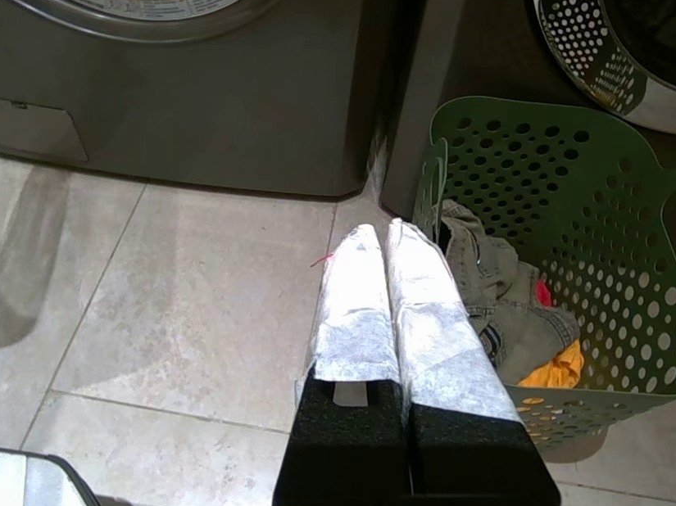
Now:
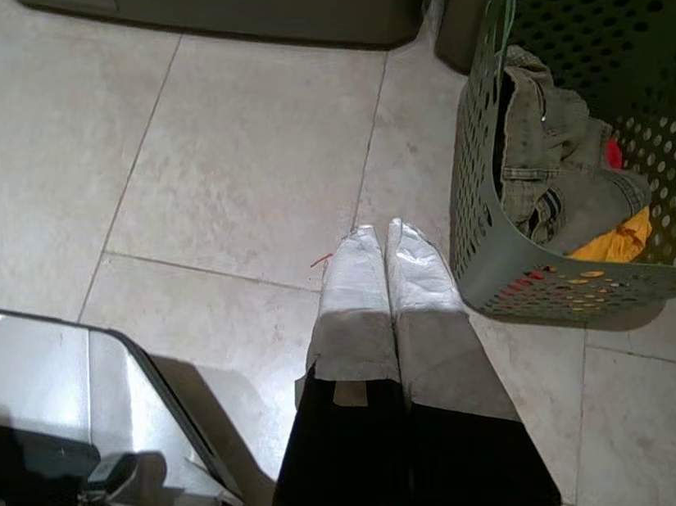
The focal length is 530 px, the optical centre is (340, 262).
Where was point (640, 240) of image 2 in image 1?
[575, 371]
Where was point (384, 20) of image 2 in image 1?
[333, 177]
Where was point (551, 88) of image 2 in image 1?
[482, 236]
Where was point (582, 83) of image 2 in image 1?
[509, 232]
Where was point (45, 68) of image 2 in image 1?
[10, 210]
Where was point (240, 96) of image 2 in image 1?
[199, 239]
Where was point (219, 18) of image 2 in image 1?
[183, 171]
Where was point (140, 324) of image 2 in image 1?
[80, 469]
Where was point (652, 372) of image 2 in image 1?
[604, 504]
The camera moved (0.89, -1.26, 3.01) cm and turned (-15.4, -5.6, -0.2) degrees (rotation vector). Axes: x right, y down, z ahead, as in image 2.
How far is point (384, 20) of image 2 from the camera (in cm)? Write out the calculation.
In image 1: (333, 177)
Lens distortion: small
Without the rotation = (333, 177) rotated by (15.4, 5.6, 0.2) degrees = (387, 20)
Parallax in x = 387 − 384 = 3 px, too small to triangulate
Depth by eye ≈ 80.6 cm
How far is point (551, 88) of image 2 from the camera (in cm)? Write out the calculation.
In image 1: (482, 236)
Lens distortion: small
Without the rotation = (482, 236) rotated by (15.4, 5.6, 0.2) degrees = (549, 85)
Parallax in y = 85 − 88 = -3 px, too small to triangulate
Depth by eye ≈ 71.5 cm
